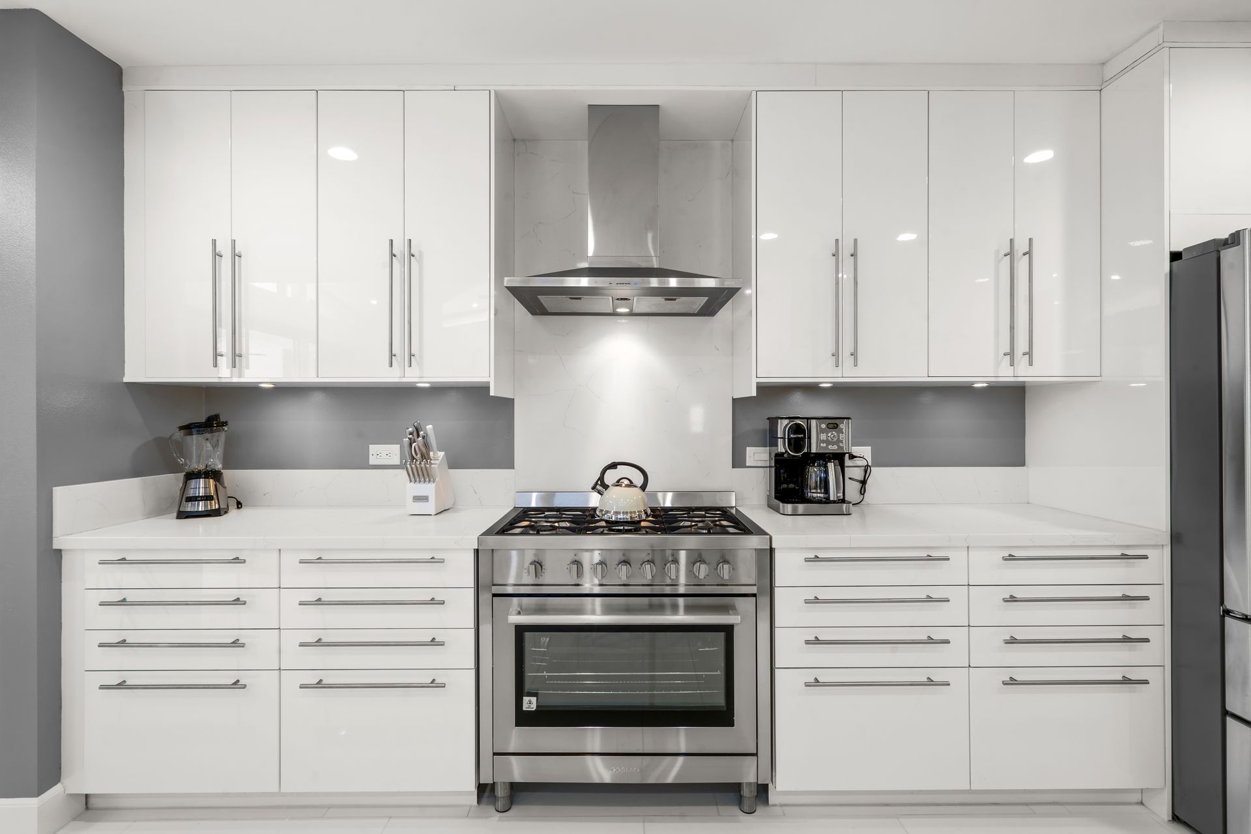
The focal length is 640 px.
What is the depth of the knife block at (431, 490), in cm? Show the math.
Endpoints: (432, 453), (432, 515)
True span ≈ 23.4 cm
Apparent span = 515 - 453 = 62 px
Distance = focal length × true span / apparent span = 640 × 23.4 / 62 = 241.5 cm
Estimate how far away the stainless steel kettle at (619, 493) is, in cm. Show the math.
Endpoints: (621, 461), (621, 521)
True span ≈ 21.8 cm
Apparent span = 521 - 461 = 60 px
Distance = focal length × true span / apparent span = 640 × 21.8 / 60 = 232.5 cm
